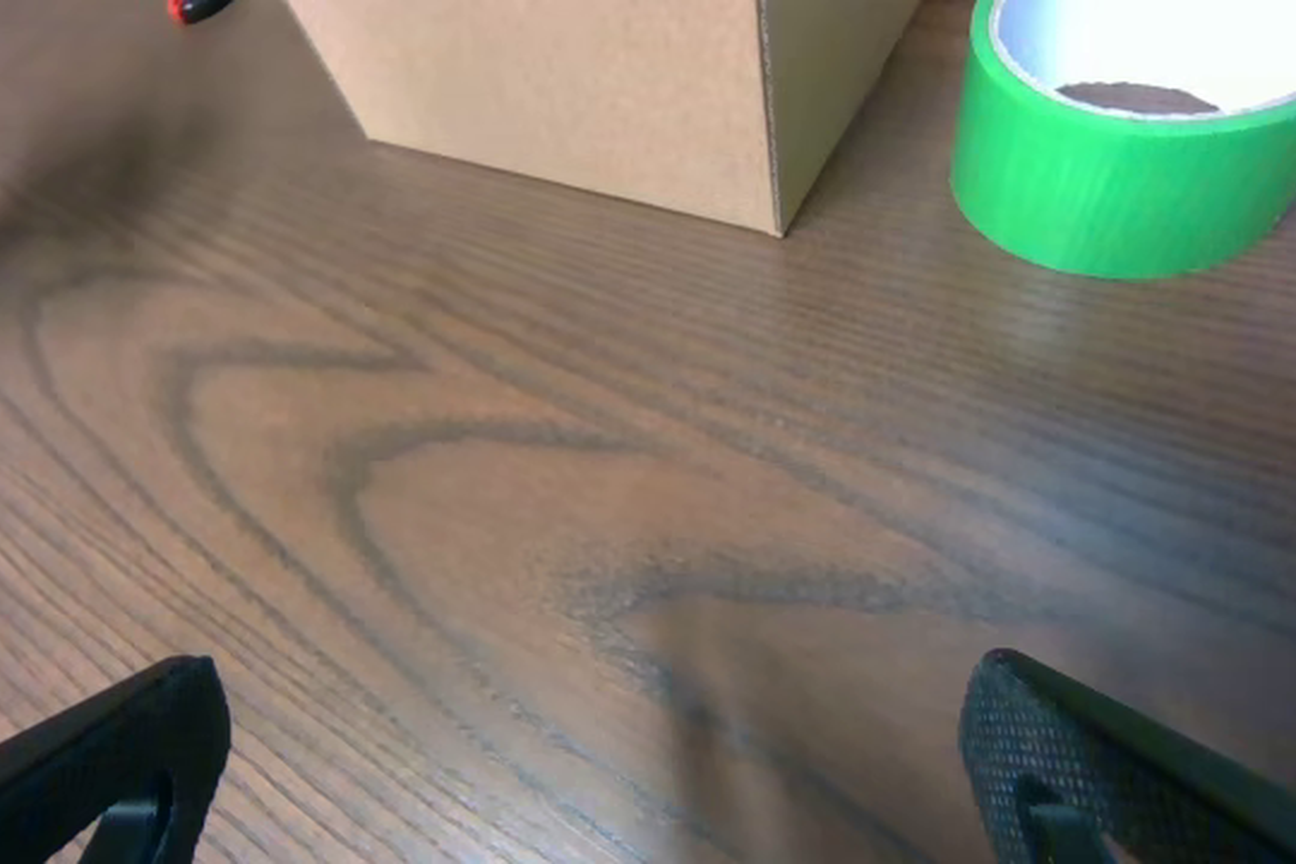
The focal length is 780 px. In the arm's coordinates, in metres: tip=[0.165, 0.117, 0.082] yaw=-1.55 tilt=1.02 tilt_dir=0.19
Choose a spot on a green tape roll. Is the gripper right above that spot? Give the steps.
Green tape roll: pixel (1110, 193)
Going straight down, the gripper lands at: (702, 808)
Offset right in the picture ~ 0.115 m
Offset up in the picture ~ 0.130 m
Picture right, in the arm's axes = (cos(yaw), sin(yaw)) = (cos(-1.55), sin(-1.55)) = (0.021, -1.000)
Picture up, in the arm's axes = (-sin(yaw), cos(yaw)) = (1.000, 0.021)
Move = offset right * picture right + offset up * picture up = 0.115 * (0.021, -1.000) + 0.130 * (1.000, 0.021) = (0.132, -0.112) m
Goal = tip + move = (0.165, 0.117) + (0.132, -0.112) = (0.297, 0.005) m
Length of the move = sqrt(0.132**2 + (-0.112)**2) = 0.173 m
Lined up (within 0.02 m)? 0.173 >= 0.02, so no
